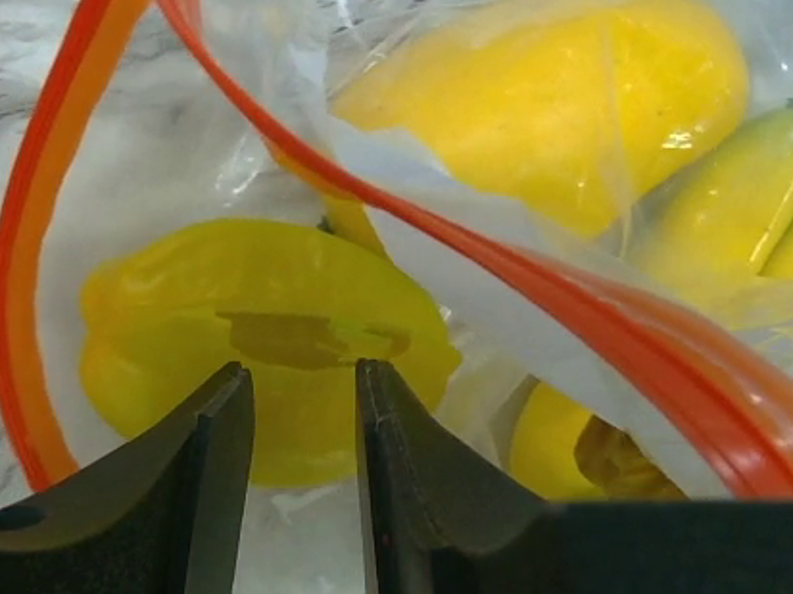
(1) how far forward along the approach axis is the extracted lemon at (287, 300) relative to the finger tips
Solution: 2.2 centimeters
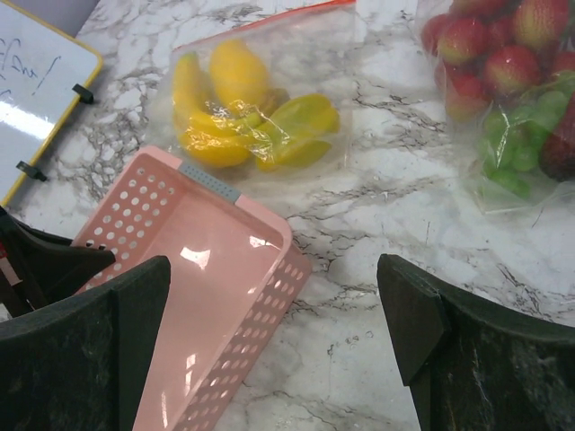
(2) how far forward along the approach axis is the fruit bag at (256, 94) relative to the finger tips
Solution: 25.7 centimeters
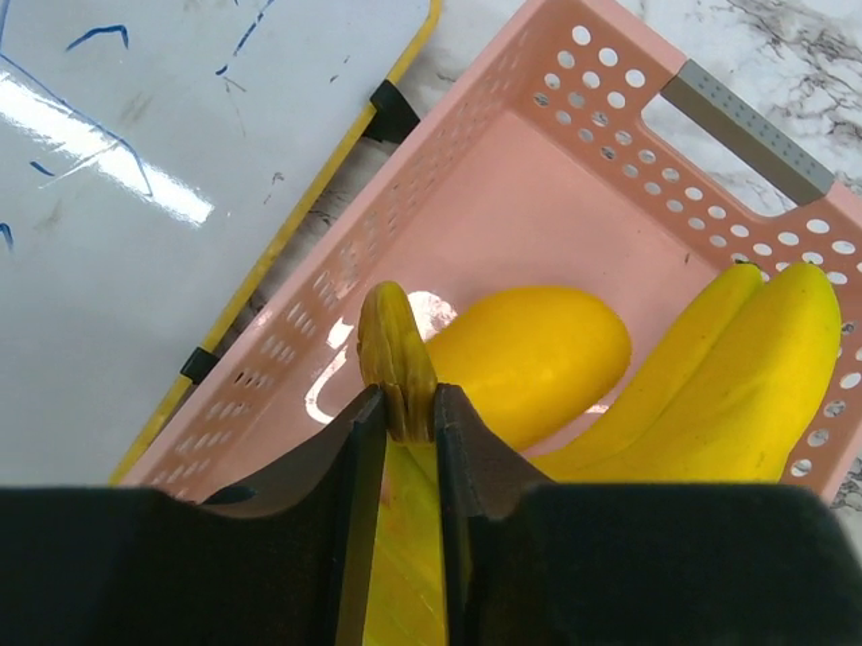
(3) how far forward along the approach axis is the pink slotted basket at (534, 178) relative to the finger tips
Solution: 16.4 centimeters
